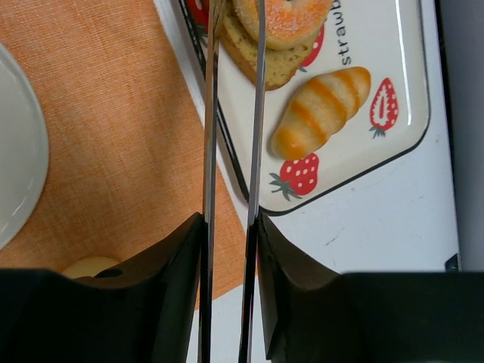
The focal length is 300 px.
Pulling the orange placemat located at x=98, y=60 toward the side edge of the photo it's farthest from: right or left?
right
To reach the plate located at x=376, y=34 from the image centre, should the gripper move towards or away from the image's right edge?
towards
